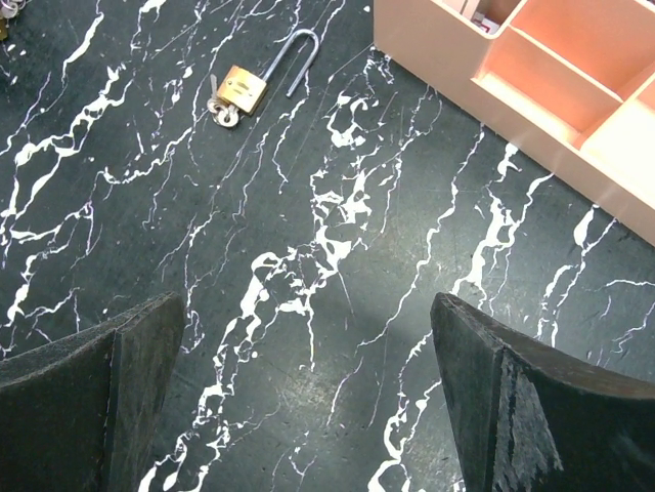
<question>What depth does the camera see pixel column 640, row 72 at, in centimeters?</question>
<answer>26.2 centimeters</answer>
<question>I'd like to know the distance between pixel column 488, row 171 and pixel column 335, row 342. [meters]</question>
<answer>0.165 meters</answer>
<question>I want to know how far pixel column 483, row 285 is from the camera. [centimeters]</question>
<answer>31.1 centimeters</answer>
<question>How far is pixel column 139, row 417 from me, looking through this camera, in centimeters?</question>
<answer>11.4 centimeters</answer>
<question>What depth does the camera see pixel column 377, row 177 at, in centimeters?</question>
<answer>32.6 centimeters</answer>
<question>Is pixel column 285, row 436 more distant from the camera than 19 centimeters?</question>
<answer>yep</answer>
